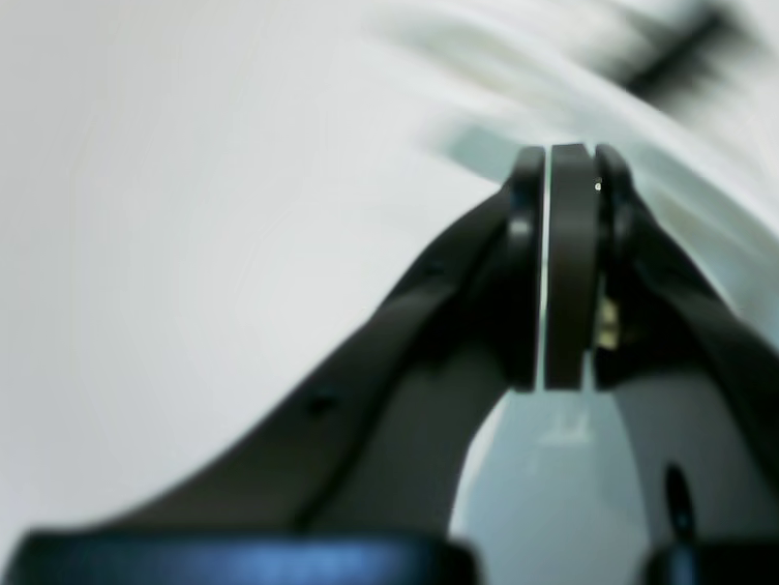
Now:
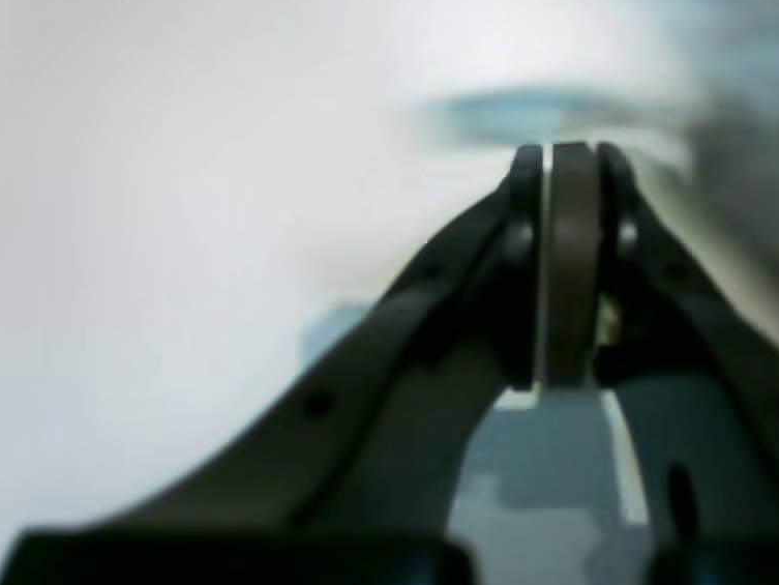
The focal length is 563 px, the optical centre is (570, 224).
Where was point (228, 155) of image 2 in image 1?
[230, 283]
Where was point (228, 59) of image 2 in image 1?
[212, 229]
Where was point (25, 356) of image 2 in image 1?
[159, 440]
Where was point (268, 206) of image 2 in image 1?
[261, 304]
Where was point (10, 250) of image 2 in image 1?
[135, 380]
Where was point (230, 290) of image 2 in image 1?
[256, 361]
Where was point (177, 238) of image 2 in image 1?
[218, 341]
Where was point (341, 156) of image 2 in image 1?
[291, 259]
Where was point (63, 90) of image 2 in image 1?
[135, 281]
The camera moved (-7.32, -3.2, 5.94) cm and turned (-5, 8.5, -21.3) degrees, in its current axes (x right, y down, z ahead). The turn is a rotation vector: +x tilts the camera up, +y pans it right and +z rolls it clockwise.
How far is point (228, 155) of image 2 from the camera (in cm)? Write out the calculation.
Match in image 1: (230, 283)
Lens distortion: small
With the camera's turn undone = (230, 283) rotated by (5, -8.5, 21.3) degrees = (115, 80)
Shift in x = 115 − 228 = -113 px
Pixels from centre = 115 − 570 = -455 px
Depth = (focal length × move right − pixels from centre × move ahead) / shift = (563 × (-7.32) − (-455) × 5.94) / (-113) = (-4121.16 − (-2702.7)) / (-113) = -1418.46 / (-113) = 12.6 cm
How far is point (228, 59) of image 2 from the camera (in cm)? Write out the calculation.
Match in image 1: (212, 229)
Lens distortion: small
With the camera's turn undone = (212, 229) rotated by (5, -8.5, 21.3) degrees = (113, 14)
Shift in x = 113 − 228 = -115 px
Pixels from centre = 113 − 570 = -457 px
Depth = (focal length × move right − pixels from centre × move ahead) / shift = (563 × (-7.32) − (-457) × 5.94) / (-115) = (-4121.16 − (-2714.58)) / (-115) = -1406.58 / (-115) = 12.2 cm
